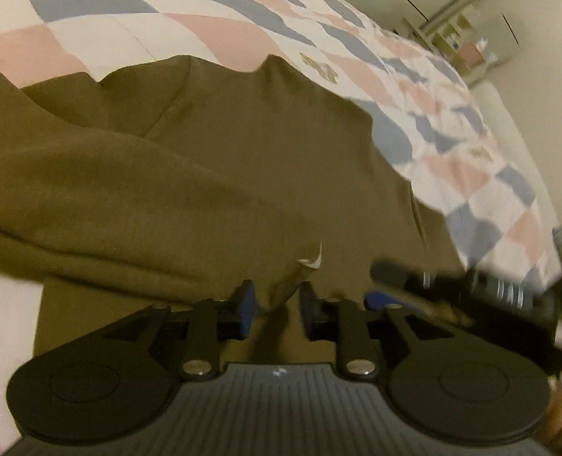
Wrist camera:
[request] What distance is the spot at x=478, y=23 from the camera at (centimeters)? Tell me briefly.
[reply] Around 107.8 cm.
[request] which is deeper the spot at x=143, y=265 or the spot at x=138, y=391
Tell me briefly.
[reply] My answer is the spot at x=143, y=265.
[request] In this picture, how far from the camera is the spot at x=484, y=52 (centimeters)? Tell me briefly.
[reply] Its depth is about 105.2 cm.
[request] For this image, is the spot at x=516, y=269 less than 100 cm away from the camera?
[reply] Yes
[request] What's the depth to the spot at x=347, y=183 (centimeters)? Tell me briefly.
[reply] Somewhere near 27.9 cm.
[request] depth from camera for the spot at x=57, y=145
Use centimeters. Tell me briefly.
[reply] 12.5 cm, roughly.
